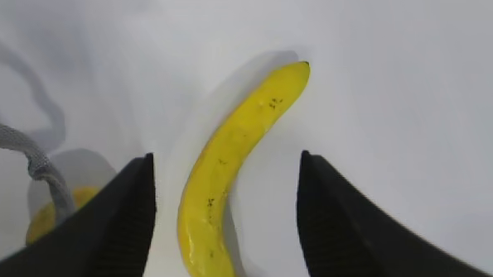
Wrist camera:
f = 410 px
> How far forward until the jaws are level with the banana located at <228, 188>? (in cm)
~16.3 cm
